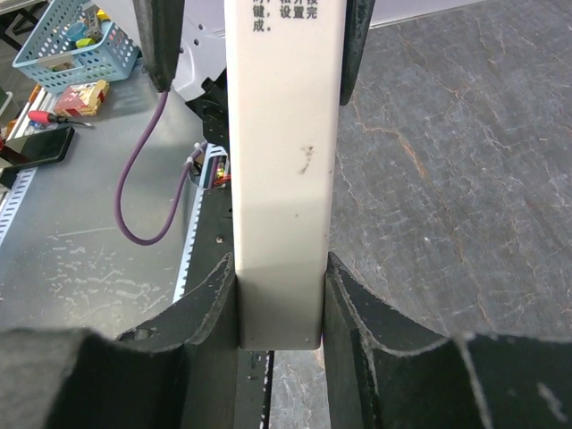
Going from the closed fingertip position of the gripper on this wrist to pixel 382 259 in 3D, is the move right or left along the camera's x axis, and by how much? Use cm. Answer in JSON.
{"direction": "right", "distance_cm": 10.4}

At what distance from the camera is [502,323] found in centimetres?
34.7

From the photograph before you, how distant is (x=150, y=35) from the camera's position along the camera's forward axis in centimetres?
10.0

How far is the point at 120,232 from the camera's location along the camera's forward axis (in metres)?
0.54

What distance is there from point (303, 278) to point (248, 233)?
2.3cm

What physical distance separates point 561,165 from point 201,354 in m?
0.46

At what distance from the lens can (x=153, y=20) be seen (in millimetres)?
98

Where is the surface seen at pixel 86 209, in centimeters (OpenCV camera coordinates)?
(-30.3, -0.7, 58.5)

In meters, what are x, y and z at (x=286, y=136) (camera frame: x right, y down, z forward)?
(0.000, -0.021, 0.102)

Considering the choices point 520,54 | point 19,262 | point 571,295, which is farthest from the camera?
point 19,262

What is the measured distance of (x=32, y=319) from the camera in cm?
50.9

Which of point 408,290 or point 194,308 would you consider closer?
point 194,308

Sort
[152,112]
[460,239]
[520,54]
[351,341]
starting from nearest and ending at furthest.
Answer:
[351,341], [460,239], [520,54], [152,112]

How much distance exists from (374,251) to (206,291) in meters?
0.34

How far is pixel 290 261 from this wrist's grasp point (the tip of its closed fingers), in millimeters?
32

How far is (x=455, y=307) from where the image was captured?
1.201 ft

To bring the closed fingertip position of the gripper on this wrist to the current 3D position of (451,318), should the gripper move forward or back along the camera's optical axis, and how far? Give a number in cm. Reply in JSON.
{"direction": "forward", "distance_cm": 21.2}

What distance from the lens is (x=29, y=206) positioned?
63.2cm

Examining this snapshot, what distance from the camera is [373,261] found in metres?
0.41

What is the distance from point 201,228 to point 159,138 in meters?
0.21

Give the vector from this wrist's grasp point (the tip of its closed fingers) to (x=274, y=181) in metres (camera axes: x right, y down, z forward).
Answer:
(-0.002, -0.026, -0.042)

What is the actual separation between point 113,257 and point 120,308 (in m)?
0.08

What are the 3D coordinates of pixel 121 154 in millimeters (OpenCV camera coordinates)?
(-268, -98, 627)

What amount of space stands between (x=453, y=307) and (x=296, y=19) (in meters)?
0.34

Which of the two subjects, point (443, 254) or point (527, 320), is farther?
point (443, 254)

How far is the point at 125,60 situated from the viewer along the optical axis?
2.357 ft

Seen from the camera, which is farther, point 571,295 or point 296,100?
point 571,295
